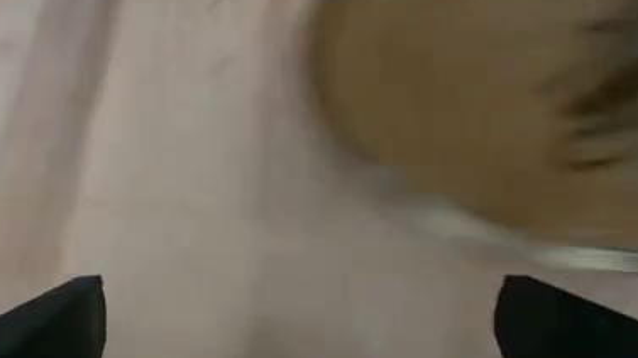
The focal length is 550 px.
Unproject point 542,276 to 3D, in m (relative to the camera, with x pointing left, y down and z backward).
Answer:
(-0.048, 0.021, -0.126)

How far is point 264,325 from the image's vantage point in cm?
11.9

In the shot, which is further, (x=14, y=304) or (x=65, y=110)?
(x=65, y=110)

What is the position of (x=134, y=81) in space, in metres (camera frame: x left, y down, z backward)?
(0.049, -0.026, -0.143)

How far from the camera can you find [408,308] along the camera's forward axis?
122 millimetres

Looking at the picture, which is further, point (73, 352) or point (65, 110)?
point (65, 110)

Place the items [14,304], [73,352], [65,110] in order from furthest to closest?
[65,110] → [14,304] → [73,352]

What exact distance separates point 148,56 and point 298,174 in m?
0.054

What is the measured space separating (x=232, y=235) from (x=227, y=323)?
0.020 meters

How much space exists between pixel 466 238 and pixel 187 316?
65 mm

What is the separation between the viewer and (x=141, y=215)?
0.128 m

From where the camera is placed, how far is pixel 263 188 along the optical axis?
0.433 ft

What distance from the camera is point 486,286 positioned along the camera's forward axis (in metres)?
0.125

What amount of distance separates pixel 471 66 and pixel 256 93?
0.180 ft

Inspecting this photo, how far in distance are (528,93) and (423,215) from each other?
0.138ft

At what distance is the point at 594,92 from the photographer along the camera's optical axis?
145 millimetres

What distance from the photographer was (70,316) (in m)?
0.083

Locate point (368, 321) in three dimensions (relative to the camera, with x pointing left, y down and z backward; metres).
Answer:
(-0.010, 0.031, -0.121)

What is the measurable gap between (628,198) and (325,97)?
0.073 metres

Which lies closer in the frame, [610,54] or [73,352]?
[73,352]

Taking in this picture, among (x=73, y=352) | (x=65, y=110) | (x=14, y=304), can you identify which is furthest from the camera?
(x=65, y=110)

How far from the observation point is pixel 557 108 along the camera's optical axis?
0.467 feet

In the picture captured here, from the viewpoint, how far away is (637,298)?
125 mm
